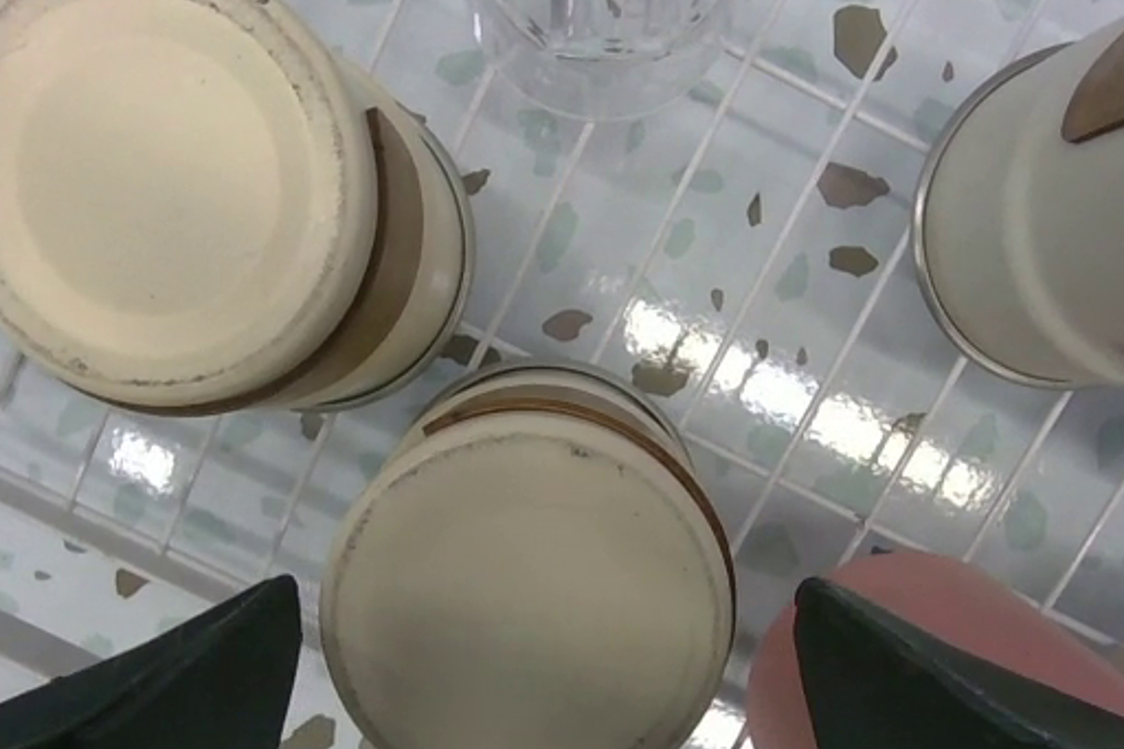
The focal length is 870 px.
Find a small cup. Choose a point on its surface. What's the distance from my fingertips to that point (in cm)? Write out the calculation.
Where the fingertips would meet: pixel (544, 600), depth ≈ 14.9 cm
Small cup: pixel (527, 591), depth ≈ 13.0 cm
Ahead = object depth − fingertip depth = 13.0 − 14.9 = -1.9 cm
Right of the fingertips ≈ -0.2 cm
Down from the fingertips ≈ -0.4 cm
Total distance = √(ahead² + right² + down²) = √((-1.9)² + (-0.2)² + (-0.4)²) = 2.0 cm
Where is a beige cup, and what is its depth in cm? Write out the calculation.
Position in the image: (196, 214)
Opposite edges: (51, 371), (324, 47)
Size in pixels = √((324 − 51)² + (371 − 47)²) = 424 px
Actual size ≈ 6.2 cm
Distance from the camera = focal length × actual size ÷ size in pixels = 870 × 6.2 ÷ 424 = 12.7 cm
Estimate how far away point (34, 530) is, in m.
0.269
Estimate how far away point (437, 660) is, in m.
0.133
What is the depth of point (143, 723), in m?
0.096
